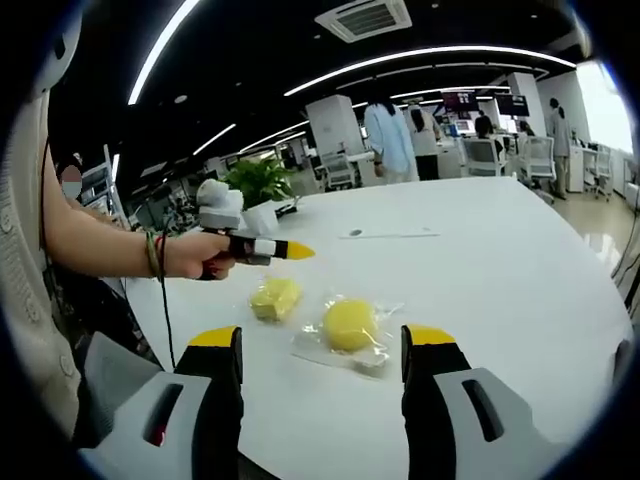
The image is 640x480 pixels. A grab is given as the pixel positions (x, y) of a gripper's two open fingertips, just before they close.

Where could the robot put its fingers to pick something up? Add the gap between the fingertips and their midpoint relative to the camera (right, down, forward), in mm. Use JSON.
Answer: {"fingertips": [[322, 336], [379, 319]], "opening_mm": 90, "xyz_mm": [45, 141, 299]}

